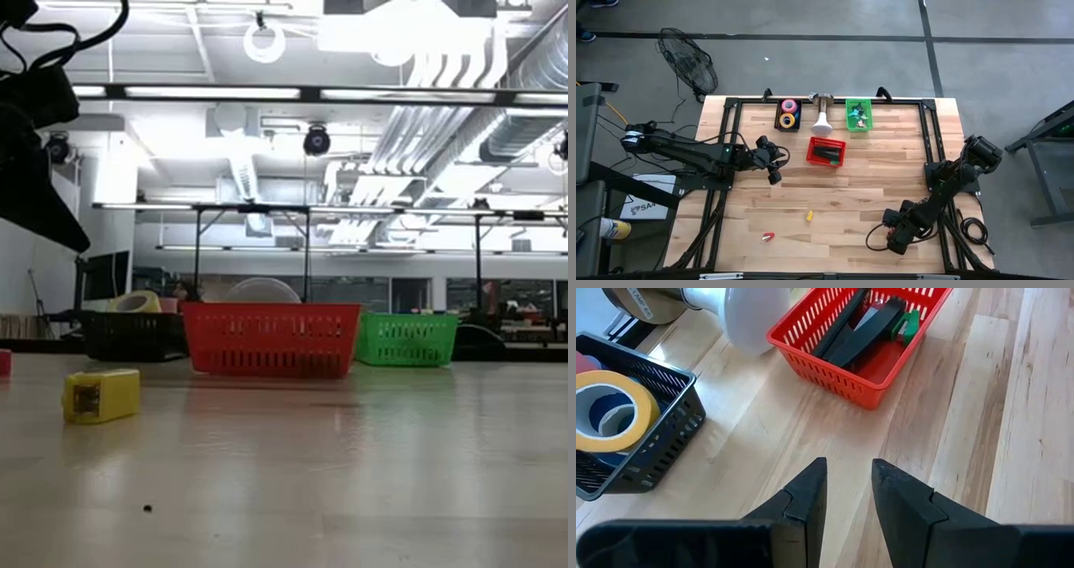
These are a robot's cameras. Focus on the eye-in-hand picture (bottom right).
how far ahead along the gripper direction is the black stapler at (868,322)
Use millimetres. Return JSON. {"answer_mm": 185}
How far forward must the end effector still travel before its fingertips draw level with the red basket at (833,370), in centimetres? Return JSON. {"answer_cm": 11.4}
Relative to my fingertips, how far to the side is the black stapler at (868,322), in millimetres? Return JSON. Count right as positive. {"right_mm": 32}
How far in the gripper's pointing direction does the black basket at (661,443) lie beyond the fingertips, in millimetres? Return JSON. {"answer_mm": 92}
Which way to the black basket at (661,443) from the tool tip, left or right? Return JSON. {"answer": "left"}
